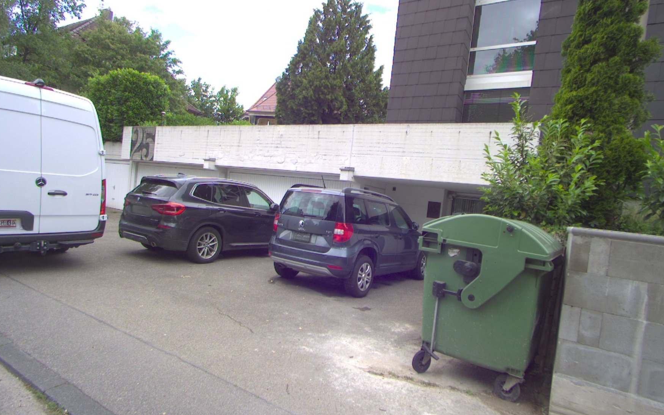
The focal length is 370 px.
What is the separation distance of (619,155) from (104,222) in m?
7.18

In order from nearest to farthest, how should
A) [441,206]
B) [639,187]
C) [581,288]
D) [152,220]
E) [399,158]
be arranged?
[581,288]
[639,187]
[152,220]
[399,158]
[441,206]

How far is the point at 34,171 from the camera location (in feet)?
17.3

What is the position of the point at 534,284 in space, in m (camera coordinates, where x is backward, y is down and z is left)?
(-2.83, 0.57, -1.55)

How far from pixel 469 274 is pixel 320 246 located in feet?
9.85

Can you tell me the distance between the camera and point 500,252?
2.90 metres

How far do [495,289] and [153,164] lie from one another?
15489mm

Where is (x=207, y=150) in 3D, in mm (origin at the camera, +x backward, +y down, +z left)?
(-12995, -1889, 4306)

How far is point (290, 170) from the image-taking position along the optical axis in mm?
11063

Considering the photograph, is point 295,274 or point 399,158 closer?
point 295,274

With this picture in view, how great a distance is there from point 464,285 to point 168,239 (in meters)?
5.38

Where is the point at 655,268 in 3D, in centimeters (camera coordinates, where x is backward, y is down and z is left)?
(-248, 40, -218)

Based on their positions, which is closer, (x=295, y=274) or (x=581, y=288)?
(x=581, y=288)

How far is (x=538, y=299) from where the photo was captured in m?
2.82

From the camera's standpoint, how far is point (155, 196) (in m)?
6.97

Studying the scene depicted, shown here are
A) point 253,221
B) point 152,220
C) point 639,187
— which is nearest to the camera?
point 639,187

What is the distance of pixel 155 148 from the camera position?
14506 millimetres

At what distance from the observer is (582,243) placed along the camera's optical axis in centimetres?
270

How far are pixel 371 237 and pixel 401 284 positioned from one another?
1729mm

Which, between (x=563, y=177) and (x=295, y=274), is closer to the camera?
(x=563, y=177)

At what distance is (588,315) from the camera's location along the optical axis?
2.65 m

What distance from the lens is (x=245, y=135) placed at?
12.0 m

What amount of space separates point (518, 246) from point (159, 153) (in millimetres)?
14217
